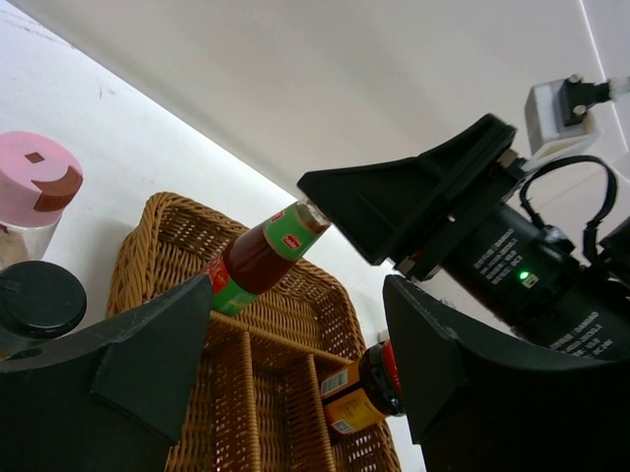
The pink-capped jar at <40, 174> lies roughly 16.8 cm from the fingertips.
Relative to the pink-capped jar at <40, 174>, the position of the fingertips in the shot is lower.
